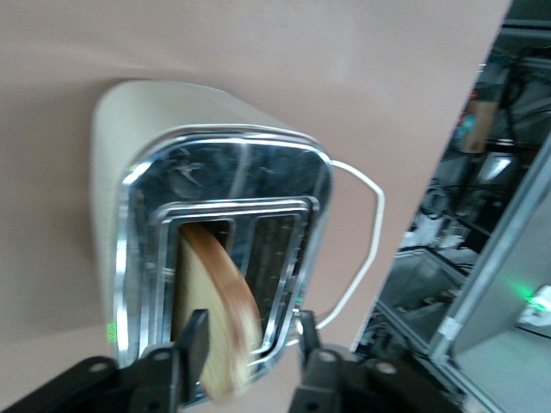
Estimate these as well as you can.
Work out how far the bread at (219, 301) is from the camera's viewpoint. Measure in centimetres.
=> Depth: 18.2 centimetres.
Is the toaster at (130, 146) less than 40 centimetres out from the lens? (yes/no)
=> yes
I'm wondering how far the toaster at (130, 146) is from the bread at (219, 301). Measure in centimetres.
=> Roughly 10.0 centimetres.
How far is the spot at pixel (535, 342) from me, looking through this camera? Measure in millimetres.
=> 1513 millimetres.
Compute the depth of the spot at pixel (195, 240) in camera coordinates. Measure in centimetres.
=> Depth: 20.8 centimetres.
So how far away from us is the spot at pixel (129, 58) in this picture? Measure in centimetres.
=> Close to 30.0 centimetres.
